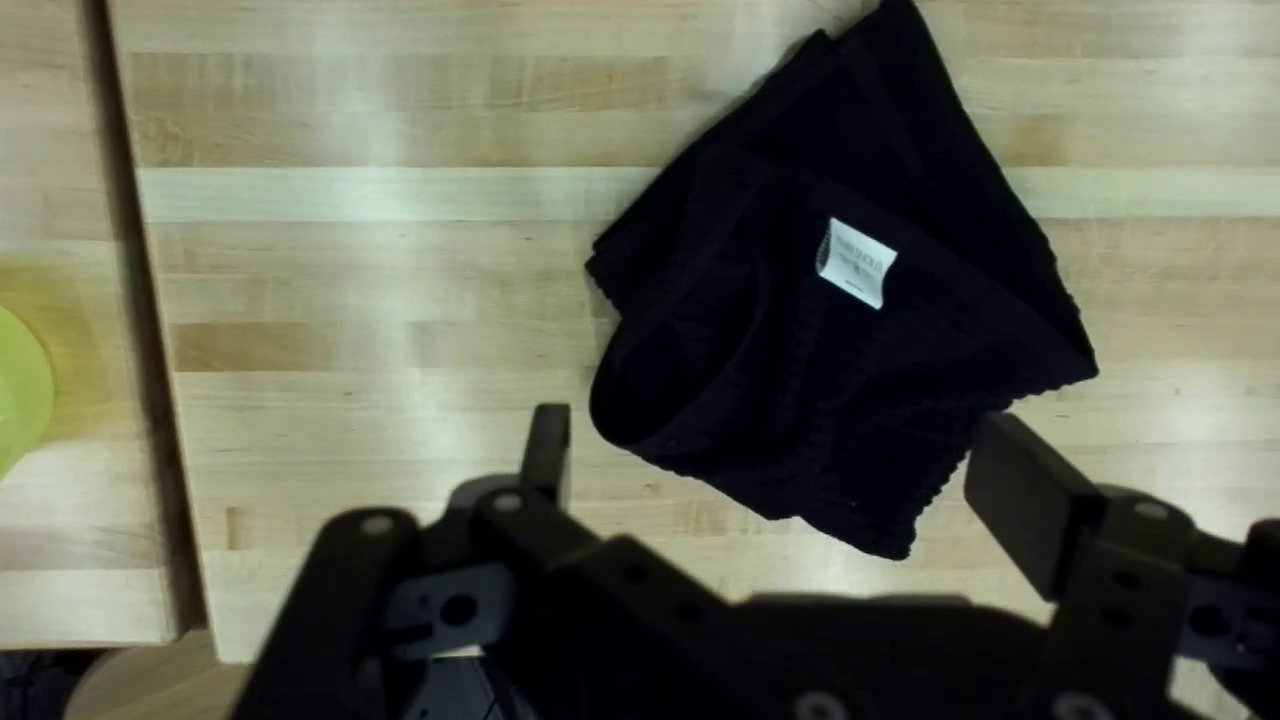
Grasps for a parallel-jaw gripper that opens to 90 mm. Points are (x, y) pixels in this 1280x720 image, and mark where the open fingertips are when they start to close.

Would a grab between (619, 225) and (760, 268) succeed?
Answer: Yes

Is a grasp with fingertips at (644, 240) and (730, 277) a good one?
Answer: Yes

